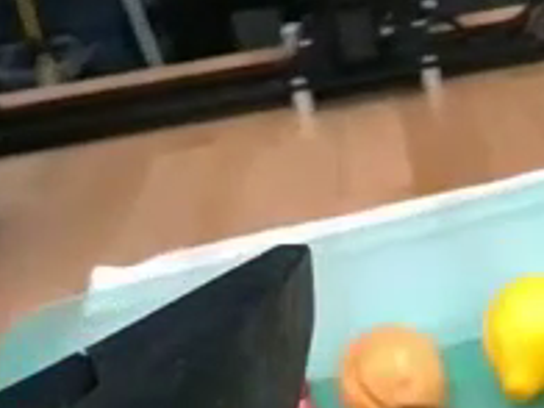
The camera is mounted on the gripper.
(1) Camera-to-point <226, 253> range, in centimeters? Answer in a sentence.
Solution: The distance between the lens and point <226, 253> is 55.9 centimeters.
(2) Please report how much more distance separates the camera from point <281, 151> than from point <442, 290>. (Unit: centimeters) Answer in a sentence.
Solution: Subtracting the depth of point <442, 290> from that of point <281, 151> gives 27.2 centimeters.
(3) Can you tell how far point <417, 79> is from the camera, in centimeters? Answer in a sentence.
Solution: The z-distance from the camera to point <417, 79> is 74.9 centimeters.
